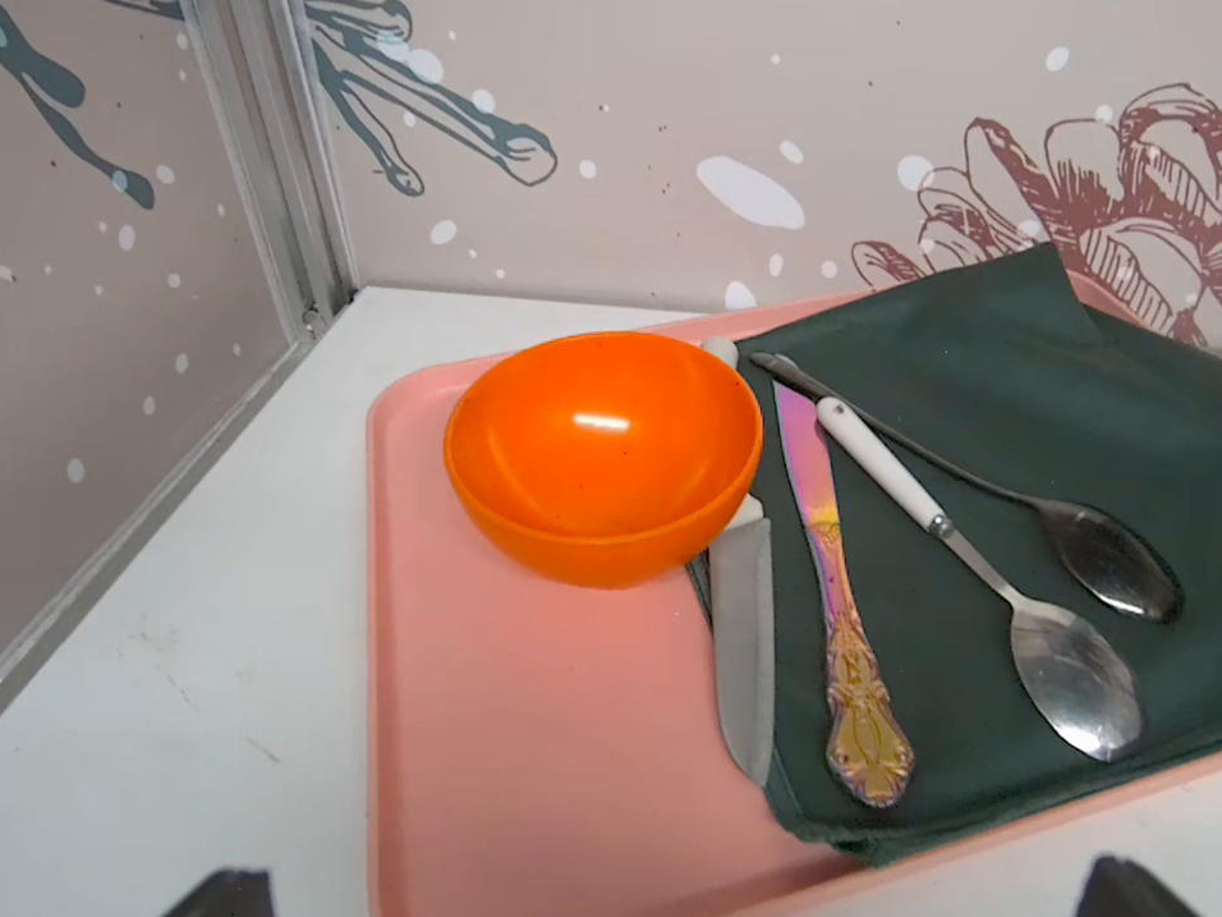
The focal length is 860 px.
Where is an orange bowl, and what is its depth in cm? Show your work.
Position in the image: (601, 454)
Endpoints: (465, 508), (757, 405)
Apparent size = √((757 - 465)² + (508 - 405)²) = 310 px
True size ≈ 10.9 cm
Distance = focal length · true size / apparent size = 860 · 10.9 / 310 = 30.2 cm
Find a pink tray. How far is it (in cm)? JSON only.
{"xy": [527, 792], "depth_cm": 26.1}
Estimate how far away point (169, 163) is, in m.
0.443
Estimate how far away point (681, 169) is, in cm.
47.8
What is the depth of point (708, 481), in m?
0.309
